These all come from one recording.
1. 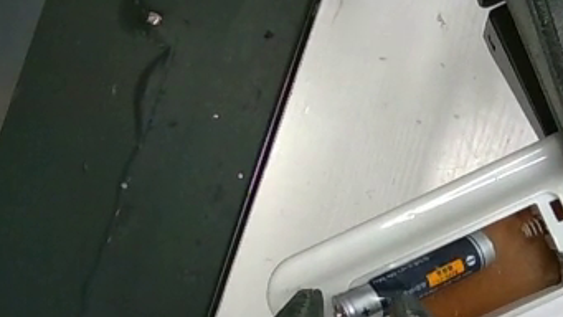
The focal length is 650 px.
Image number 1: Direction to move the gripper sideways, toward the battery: right.
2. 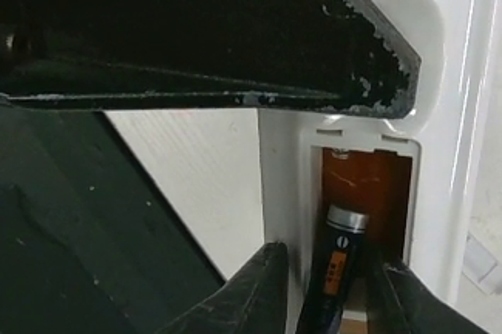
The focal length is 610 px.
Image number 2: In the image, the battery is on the right.
